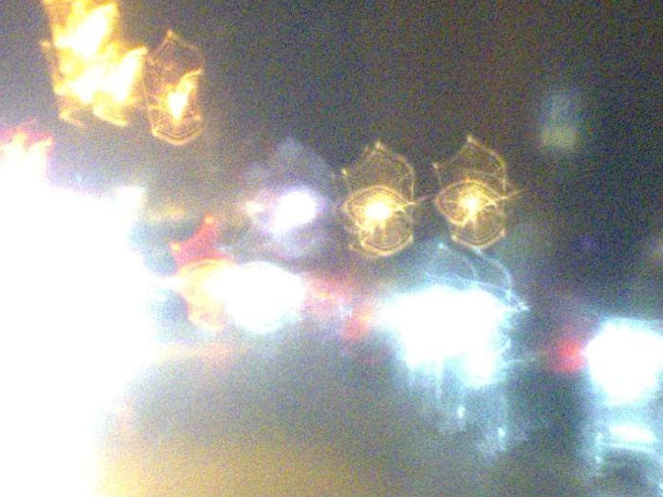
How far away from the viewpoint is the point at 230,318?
53.3 metres

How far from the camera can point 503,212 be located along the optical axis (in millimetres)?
38913

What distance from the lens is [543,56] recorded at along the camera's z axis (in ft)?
128

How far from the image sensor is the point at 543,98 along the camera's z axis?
127 ft

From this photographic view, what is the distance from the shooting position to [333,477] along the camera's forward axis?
68.5 feet

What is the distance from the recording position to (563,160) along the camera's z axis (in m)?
38.9

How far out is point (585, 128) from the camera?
128 ft
